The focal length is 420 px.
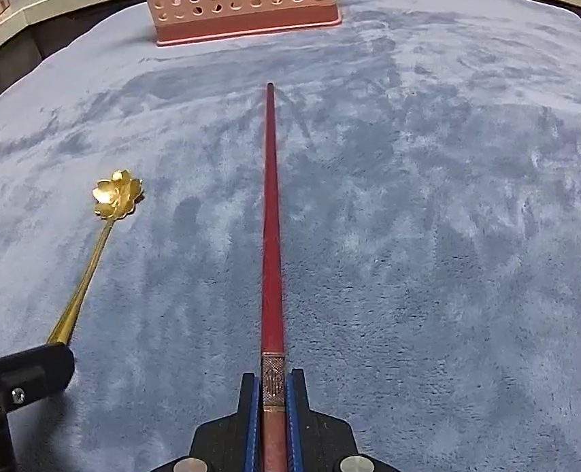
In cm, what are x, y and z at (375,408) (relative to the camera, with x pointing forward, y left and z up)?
(12.5, -2.8, -5.4)

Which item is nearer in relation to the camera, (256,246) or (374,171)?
(256,246)

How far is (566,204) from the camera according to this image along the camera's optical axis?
6.84 inches

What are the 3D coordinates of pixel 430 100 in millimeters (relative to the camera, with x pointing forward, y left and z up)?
(238, -85, 83)

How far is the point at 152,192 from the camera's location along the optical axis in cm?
21.3

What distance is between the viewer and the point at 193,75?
311 millimetres

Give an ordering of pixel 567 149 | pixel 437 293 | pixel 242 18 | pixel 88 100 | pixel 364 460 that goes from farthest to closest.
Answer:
pixel 242 18 > pixel 88 100 > pixel 567 149 > pixel 437 293 > pixel 364 460

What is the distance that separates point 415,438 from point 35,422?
0.14 metres

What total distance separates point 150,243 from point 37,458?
0.352 ft

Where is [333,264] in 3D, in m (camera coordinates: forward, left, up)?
(0.166, -0.017, -0.011)

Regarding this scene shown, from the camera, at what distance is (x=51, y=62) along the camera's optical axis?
427mm

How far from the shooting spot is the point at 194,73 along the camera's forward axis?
0.31 meters

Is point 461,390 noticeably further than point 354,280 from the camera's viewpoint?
No

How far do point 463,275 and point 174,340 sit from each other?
11.4 cm

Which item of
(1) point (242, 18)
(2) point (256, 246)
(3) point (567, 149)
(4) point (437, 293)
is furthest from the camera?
(1) point (242, 18)

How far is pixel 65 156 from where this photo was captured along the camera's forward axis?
0.835 feet

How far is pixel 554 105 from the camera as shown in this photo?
0.23 metres

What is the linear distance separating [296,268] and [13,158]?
248 millimetres

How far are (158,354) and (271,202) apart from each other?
0.277 feet

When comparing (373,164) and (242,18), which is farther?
(242,18)

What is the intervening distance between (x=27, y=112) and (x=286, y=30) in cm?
25.3

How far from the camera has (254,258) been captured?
174 mm

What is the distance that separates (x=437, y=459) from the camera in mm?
110
